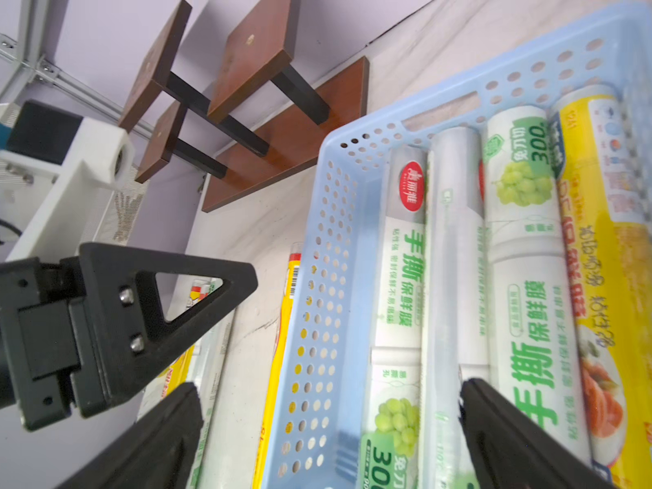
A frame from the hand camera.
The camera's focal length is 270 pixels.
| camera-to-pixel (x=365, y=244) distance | 13 inches |
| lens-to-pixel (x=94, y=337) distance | 5 inches |
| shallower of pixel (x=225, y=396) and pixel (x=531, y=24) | pixel (x=531, y=24) |
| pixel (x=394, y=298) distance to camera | 9 inches |
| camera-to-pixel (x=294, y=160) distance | 19 inches |
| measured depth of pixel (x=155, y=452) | 3 inches |
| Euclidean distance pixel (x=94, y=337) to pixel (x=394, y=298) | 8 inches |
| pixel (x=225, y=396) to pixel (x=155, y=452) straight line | 16 inches |
